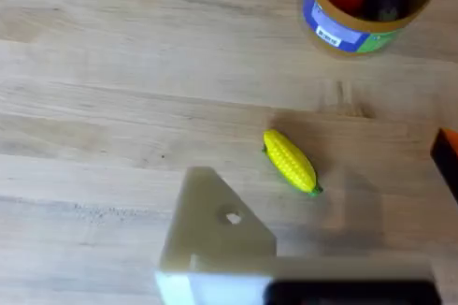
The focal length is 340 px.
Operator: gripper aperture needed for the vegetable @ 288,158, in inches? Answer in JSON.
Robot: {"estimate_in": 1.2}
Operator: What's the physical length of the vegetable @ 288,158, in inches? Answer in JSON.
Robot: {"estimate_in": 3.7}
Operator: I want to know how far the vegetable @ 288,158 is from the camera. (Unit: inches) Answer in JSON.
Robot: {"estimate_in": 14.8}
